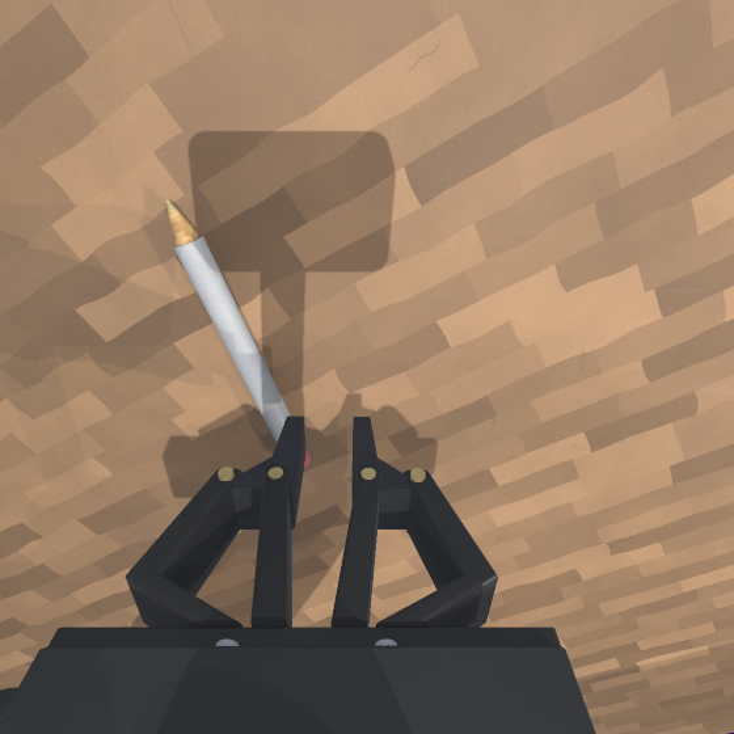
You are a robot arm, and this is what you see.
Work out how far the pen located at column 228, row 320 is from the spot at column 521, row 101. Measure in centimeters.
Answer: My estimate is 11.8 cm.
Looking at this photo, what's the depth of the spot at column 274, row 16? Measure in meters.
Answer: Estimated at 0.130 m.
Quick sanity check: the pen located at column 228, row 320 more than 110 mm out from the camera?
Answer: yes
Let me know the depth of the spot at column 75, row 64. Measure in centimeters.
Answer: About 13.5 cm.
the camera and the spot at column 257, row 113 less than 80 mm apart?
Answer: no
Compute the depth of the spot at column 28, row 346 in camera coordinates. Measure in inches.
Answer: Depth: 7.3 in.
